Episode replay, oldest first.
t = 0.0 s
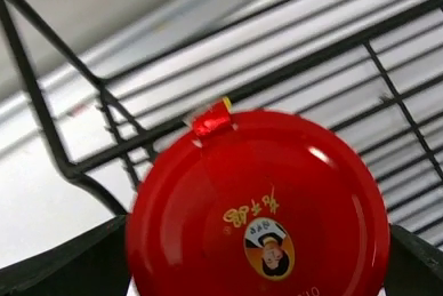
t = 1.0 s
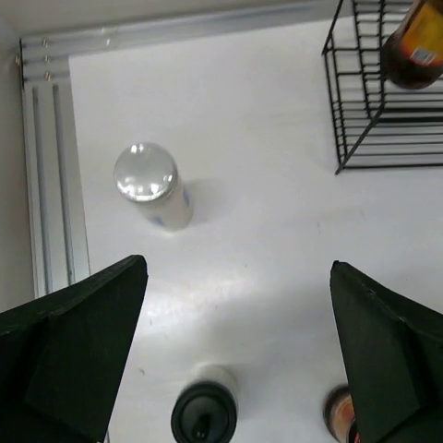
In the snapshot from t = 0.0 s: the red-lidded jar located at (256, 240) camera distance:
4.4 inches
